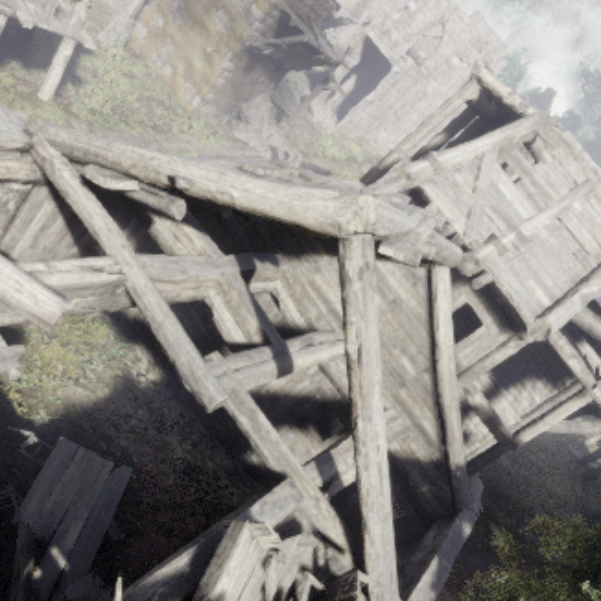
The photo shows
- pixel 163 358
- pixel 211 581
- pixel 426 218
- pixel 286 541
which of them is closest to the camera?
pixel 211 581

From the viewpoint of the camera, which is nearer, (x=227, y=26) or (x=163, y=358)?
(x=163, y=358)

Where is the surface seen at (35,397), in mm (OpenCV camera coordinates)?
(-5554, 2061, 12101)

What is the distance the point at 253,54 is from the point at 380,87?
18273mm

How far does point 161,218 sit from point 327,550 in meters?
6.68

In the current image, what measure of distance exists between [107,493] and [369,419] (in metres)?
5.37

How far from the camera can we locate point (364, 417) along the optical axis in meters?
7.40

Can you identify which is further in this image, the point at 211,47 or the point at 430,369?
the point at 211,47

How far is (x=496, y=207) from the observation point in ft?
50.6

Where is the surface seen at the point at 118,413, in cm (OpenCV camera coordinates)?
(-419, 264, 1326)

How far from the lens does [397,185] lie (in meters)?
11.9

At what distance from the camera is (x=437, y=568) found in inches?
360

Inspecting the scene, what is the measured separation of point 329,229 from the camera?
7451 mm

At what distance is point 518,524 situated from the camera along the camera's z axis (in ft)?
65.5

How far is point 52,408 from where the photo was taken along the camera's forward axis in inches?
478

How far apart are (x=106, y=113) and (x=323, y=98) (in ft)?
91.1

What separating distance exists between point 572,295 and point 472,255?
277 centimetres

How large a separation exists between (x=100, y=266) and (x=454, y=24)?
4701 centimetres

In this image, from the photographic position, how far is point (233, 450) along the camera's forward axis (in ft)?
47.5

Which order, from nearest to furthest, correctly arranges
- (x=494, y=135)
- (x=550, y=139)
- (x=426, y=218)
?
(x=426, y=218) → (x=494, y=135) → (x=550, y=139)

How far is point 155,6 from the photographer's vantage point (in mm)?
30486

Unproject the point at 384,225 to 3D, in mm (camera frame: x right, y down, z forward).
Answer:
(1045, -870, 7738)
